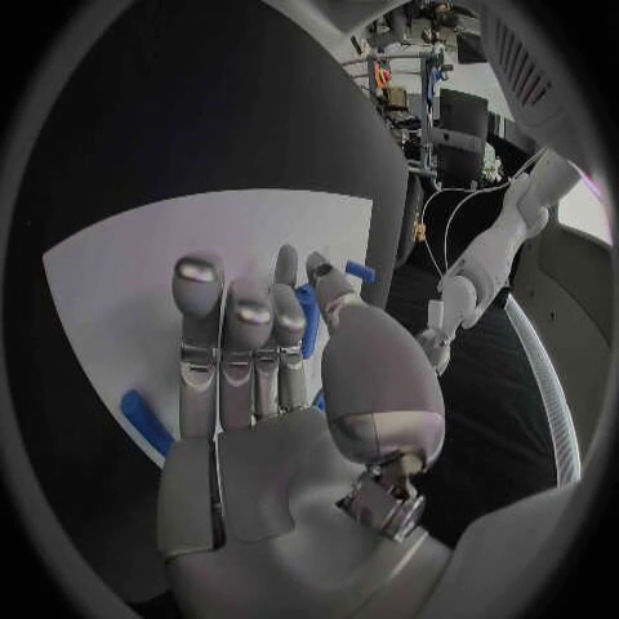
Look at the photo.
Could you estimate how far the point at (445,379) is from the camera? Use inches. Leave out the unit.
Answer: 38
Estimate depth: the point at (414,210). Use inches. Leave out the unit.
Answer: 45
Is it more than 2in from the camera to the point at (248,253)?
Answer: yes
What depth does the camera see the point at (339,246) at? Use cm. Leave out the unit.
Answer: 21
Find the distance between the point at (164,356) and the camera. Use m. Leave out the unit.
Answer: 0.09
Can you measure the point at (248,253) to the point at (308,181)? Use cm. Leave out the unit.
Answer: 8
